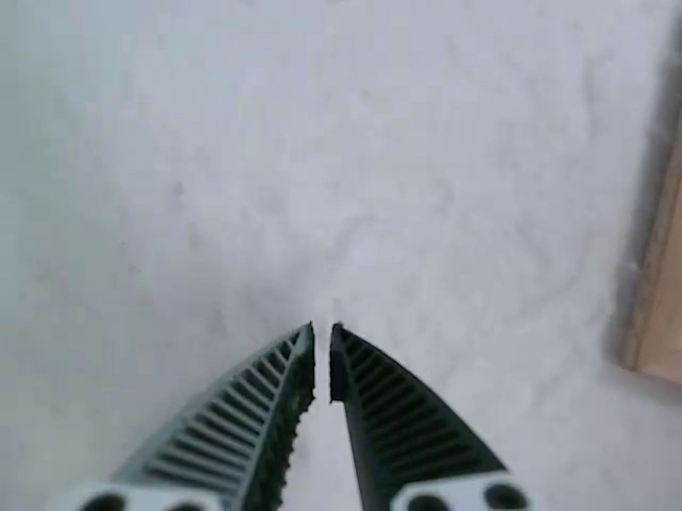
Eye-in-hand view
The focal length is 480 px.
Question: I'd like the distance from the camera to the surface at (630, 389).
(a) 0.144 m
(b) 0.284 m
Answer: (a)

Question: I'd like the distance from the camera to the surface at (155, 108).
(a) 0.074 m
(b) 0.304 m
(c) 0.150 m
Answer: (c)

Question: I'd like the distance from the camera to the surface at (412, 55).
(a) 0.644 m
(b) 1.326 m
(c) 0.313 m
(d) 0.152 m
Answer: (d)

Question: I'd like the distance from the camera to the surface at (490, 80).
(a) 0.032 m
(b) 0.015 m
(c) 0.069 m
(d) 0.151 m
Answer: (d)

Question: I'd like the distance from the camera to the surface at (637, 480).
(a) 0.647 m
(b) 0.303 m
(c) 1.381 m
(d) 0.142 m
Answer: (d)

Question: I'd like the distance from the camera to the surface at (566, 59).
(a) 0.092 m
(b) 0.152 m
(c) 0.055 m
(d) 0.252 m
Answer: (b)

